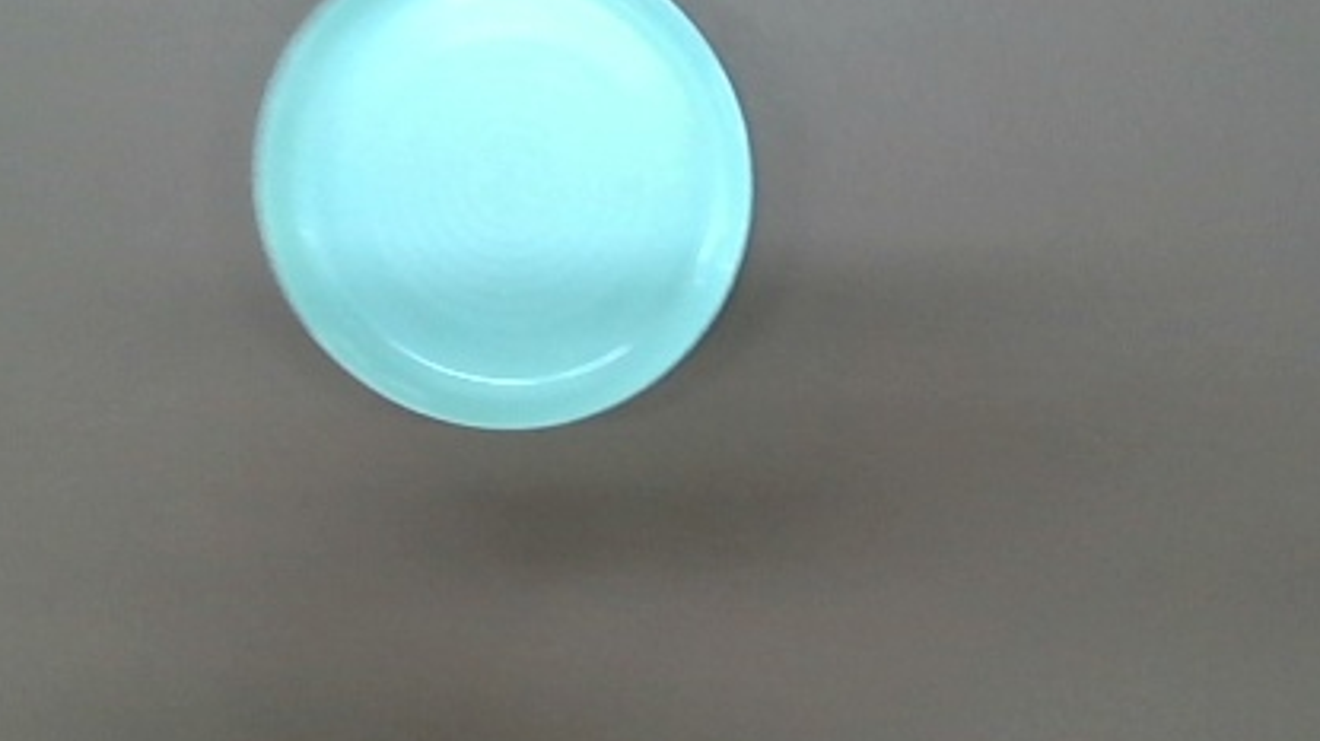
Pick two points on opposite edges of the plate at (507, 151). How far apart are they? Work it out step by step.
Real size ≈ 18.6 cm
Opposite edges: (256, 179), (752, 179)
Size in the image = 752 − 256 = 496 px
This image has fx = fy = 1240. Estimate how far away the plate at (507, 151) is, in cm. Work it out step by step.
Depth = focal length × real size / size in the image = 1240 × 18.6 / 496 = 46.5 cm
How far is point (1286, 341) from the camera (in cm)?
47.4
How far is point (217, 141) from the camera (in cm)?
47.2
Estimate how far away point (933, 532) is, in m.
0.497
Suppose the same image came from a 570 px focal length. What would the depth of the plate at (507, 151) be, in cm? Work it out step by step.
Depth = focal length × real size / size in the image = 570 × 18.6 / 496 = 21.4 cm
